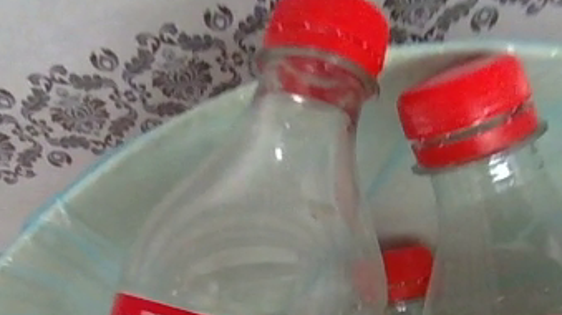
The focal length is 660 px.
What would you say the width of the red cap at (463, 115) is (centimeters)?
approx. 2.2 cm
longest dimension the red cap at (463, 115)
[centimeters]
approx. 3.1 cm
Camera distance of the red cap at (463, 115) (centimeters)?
approx. 15.3 cm
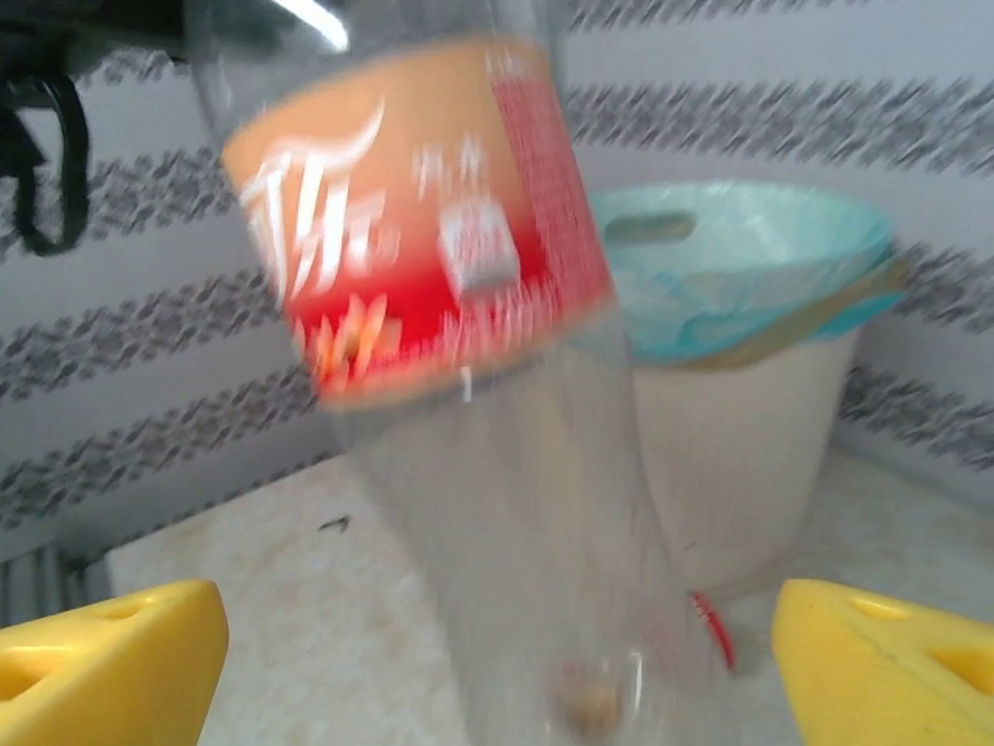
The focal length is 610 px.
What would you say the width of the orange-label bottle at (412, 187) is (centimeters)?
approx. 5.6 cm
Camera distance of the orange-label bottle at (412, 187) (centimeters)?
approx. 9.0 cm
